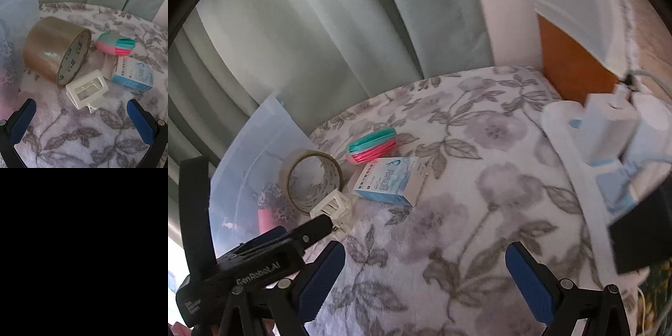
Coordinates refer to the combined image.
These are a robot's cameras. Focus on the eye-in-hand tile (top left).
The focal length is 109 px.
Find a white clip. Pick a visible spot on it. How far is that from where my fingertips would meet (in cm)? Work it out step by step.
Where the fingertips would meet: at (80, 96), depth ≈ 13.1 cm
White clip: at (87, 88), depth ≈ 16.5 cm
Ahead = object depth - fingertip depth = 16.5 - 13.1 = 3.4 cm
Right of the fingertips ≈ 1.1 cm
Down from the fingertips ≈ -0.4 cm
Straight-line distance = √(ahead² + right² + down²) = √(3.4² + 1.1² + (-0.4)²) = 3.6 cm
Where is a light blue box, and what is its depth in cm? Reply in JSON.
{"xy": [132, 73], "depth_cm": 15.4}
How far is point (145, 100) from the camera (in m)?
0.16
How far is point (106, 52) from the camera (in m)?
0.17
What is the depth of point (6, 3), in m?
0.08
